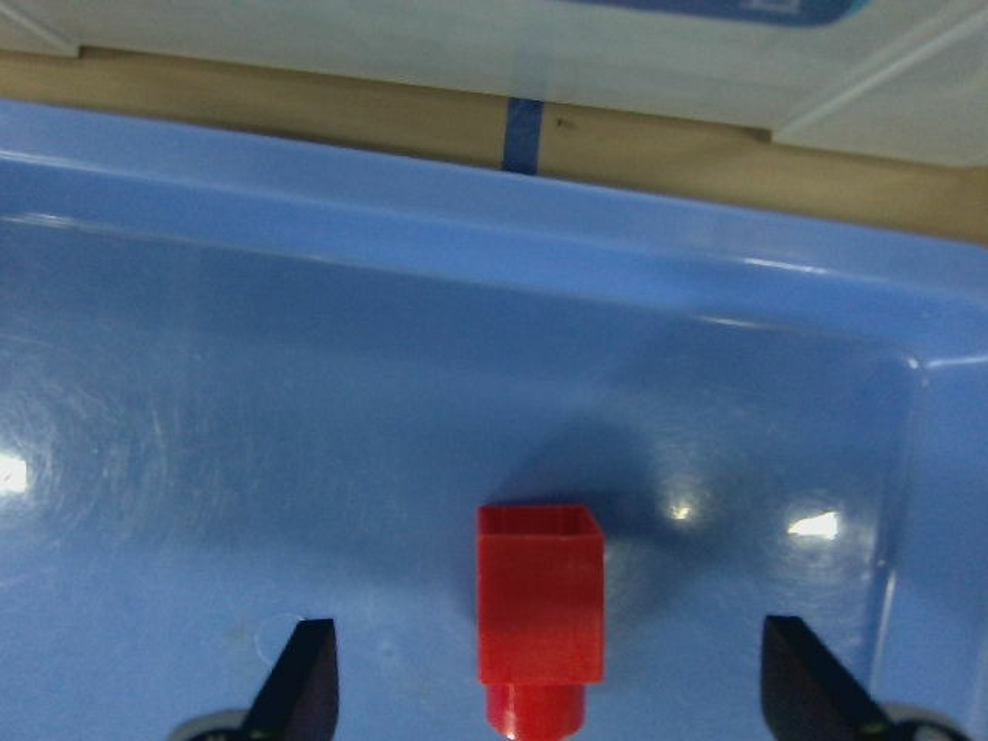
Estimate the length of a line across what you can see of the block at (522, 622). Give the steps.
Actual size: about 3.1 cm
Edge pixels: (477, 622), (605, 622)
Size in pixels = 605 - 477 = 128 px
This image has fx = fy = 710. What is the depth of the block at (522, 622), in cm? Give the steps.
Distance from the camera = focal length * actual size / size in pixels = 710 * 3.1 / 128 = 17.2 cm
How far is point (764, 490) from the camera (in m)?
0.208
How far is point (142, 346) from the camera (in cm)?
20.0
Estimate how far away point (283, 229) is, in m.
0.189
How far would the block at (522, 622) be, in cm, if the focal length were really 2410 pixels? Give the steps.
Distance from the camera = focal length * actual size / size in pixels = 2410 * 3.1 / 128 = 58.4 cm
